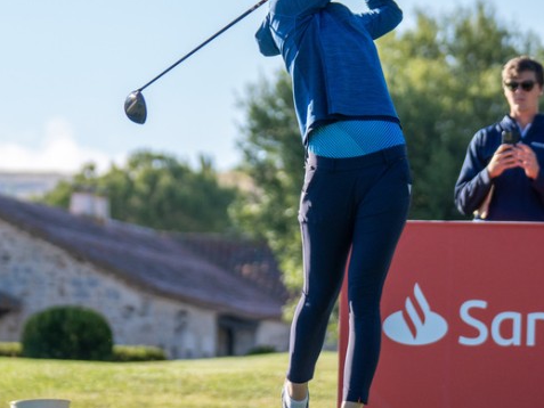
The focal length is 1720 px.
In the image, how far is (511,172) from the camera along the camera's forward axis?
8900 millimetres

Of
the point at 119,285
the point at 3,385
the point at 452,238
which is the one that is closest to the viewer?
the point at 452,238

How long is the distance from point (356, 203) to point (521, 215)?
2.55 meters

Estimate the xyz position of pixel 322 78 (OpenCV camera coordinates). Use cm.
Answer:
(19, -49, 664)

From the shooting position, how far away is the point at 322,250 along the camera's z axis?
21.9 ft

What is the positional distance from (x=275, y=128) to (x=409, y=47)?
39.0 feet

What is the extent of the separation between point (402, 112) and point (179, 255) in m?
17.5

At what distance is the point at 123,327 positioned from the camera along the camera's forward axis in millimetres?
43663

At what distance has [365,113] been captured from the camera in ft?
21.6

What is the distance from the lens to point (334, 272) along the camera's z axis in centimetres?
672

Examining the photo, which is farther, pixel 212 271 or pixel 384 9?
pixel 212 271

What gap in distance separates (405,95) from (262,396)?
30.6 metres

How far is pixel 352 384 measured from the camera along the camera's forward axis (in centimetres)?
663

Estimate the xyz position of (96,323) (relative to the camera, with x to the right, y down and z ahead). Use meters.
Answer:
(-3.37, 2.28, 33.03)

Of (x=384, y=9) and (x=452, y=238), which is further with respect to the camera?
(x=452, y=238)

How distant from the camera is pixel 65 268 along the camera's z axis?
43921mm

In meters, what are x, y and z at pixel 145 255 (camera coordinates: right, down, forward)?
(-3.78, 1.55, 51.36)

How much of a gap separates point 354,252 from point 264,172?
40232 mm

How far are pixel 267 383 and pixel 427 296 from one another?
211 inches

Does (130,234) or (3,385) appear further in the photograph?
(130,234)

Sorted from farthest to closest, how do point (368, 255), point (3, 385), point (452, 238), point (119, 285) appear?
point (119, 285)
point (3, 385)
point (452, 238)
point (368, 255)

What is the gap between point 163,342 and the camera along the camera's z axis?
43326 mm

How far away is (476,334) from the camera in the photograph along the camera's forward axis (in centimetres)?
845
